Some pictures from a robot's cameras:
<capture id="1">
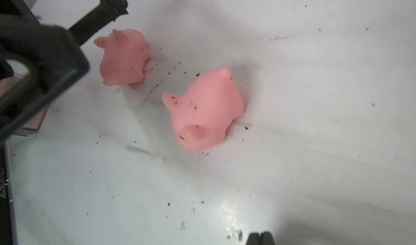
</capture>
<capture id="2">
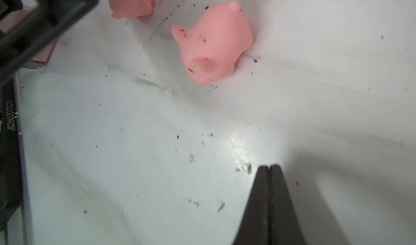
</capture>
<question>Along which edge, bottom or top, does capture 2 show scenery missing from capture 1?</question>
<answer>bottom</answer>
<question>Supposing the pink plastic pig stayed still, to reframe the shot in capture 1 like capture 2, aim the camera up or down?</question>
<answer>down</answer>
